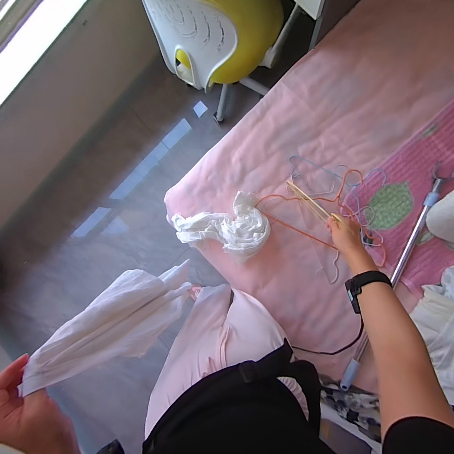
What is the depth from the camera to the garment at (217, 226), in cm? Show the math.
Opposite edges: (181, 242), (262, 213)
Physical size across the line of sight ≈ 29.0 cm
Apparent size = √((262 - 181)² + (242 - 213)²) = 86 px
Focal length ≈ 230 px
Distance from the camera = focal length × physical size / apparent size = 230 × 29.0 / 86 = 77.6 cm
